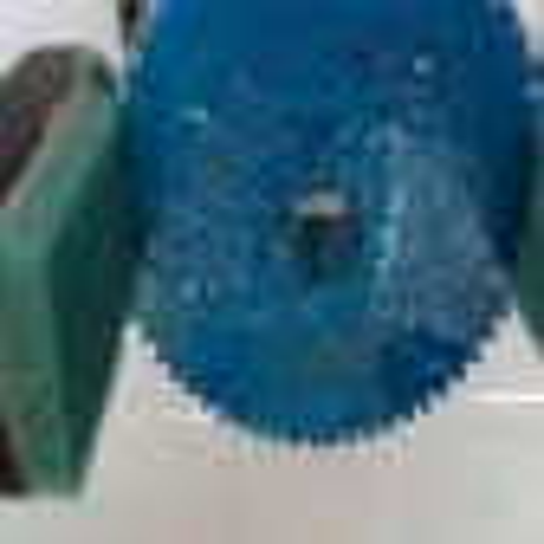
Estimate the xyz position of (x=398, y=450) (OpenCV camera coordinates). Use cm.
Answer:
(10.8, 15.6, 40.6)

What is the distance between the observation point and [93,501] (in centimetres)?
42.1

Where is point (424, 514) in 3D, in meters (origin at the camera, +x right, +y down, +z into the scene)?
(0.134, 0.218, 0.402)

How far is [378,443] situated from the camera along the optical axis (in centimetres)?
40.6

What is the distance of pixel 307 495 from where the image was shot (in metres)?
0.400

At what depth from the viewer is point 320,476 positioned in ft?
1.311

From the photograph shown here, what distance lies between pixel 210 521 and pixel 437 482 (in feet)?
0.678

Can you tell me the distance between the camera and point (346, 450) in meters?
0.403

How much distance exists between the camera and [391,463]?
0.403 m

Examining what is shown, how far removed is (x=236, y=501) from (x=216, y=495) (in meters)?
0.018

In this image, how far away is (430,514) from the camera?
1.320ft

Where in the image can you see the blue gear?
(314, 236)

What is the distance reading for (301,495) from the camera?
40.0 centimetres

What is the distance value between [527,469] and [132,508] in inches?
14.57

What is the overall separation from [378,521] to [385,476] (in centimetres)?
4.5
